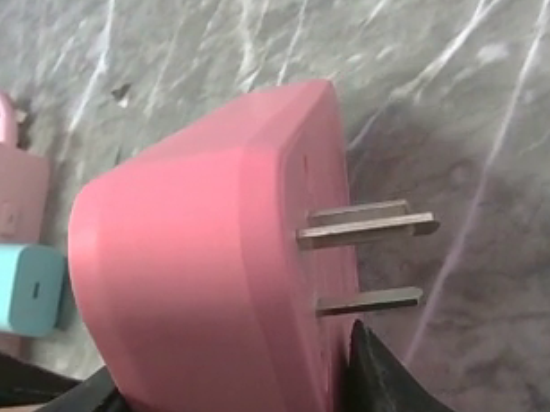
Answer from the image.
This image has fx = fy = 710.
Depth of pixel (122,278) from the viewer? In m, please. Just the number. 0.091
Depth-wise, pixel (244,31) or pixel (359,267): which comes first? pixel (359,267)
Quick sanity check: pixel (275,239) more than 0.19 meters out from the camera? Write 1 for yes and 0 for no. 0
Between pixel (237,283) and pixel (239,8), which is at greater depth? pixel (239,8)
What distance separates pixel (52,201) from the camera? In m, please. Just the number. 0.383
